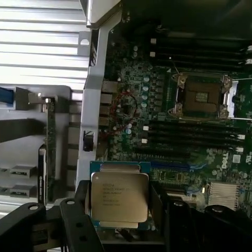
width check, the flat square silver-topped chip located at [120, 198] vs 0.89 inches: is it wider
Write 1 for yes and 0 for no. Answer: 1
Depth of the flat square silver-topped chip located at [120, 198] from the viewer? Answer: 14.1 centimeters
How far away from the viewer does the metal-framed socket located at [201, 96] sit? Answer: 33.5 centimeters
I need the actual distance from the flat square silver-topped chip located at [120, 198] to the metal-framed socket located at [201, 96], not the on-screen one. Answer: 26.4 centimeters
